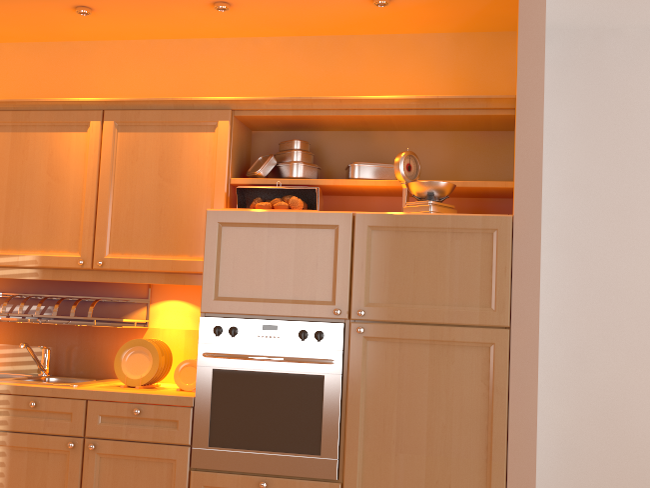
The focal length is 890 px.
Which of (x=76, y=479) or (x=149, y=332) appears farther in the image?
(x=149, y=332)

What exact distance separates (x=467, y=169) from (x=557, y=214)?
1.42 feet

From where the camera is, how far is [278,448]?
337cm

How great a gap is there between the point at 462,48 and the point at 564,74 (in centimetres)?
46

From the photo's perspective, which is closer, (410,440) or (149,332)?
(410,440)

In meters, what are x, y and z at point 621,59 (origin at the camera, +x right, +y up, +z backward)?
(1.29, 0.80, -3.85)

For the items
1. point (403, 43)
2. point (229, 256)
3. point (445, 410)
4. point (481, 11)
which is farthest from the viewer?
point (403, 43)

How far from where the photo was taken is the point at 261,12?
12.6 ft

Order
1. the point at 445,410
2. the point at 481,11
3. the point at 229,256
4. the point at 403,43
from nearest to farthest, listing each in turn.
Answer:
the point at 445,410 → the point at 229,256 → the point at 481,11 → the point at 403,43

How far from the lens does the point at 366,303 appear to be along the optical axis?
11.0 ft

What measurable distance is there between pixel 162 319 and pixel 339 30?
1570 millimetres

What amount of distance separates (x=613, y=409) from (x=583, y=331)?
341 millimetres

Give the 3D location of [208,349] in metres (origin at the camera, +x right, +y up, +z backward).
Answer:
(-0.46, -0.41, -3.46)

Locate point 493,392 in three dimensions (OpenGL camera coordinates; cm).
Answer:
(61, -54, -323)

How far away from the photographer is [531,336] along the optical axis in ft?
10.6

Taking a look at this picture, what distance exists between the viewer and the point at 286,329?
11.2 ft

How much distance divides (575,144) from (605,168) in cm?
16

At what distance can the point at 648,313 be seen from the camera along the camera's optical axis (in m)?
3.73

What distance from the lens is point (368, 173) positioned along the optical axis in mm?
3786

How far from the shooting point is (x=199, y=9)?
3.85 metres

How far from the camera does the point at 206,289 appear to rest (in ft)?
11.4

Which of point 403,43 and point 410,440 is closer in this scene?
point 410,440

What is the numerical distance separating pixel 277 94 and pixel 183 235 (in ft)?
2.73
